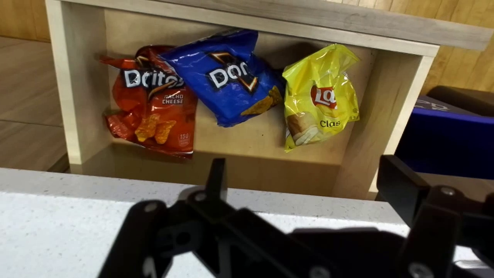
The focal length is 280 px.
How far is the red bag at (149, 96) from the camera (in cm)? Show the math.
Real size: about 13.3 cm
Edge pixels: (147, 45), (152, 150)
Apparent size = sqrt((152 - 147)^2 + (150 - 45)^2) = 105 px
Depth = focal length * real size / apparent size = 280 * 13.3 / 105 = 35.5 cm
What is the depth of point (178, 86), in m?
0.347
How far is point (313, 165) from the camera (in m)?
0.438
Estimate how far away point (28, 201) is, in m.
0.258
